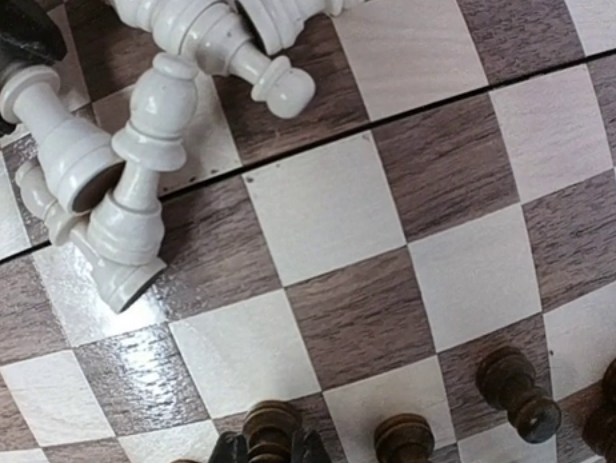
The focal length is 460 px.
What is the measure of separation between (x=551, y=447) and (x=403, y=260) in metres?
0.08

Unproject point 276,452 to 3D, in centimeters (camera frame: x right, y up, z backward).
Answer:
(-0.5, -4.3, -8.2)

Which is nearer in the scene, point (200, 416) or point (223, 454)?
point (223, 454)

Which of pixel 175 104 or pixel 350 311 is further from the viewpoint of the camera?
pixel 350 311

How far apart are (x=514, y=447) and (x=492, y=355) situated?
0.04m

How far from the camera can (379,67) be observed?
0.325ft

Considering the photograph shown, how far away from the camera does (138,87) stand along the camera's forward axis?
0.08 m

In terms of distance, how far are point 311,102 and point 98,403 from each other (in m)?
0.10

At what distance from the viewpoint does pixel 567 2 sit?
3.76 inches

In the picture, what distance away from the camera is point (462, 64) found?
3.89 inches

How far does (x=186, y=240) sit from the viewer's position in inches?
4.15

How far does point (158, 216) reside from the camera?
9.1 centimetres

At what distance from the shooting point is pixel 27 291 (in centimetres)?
10.8

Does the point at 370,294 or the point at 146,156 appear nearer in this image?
the point at 146,156

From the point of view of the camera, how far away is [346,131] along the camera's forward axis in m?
0.10

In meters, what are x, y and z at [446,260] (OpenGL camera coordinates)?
(0.033, -0.007, -0.106)

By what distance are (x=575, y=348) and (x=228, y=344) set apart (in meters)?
0.10

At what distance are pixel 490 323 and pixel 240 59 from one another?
0.09 metres

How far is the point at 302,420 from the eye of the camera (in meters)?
0.11

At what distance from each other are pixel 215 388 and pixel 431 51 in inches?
3.88

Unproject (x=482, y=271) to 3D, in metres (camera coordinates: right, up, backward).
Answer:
(0.043, -0.010, -0.107)
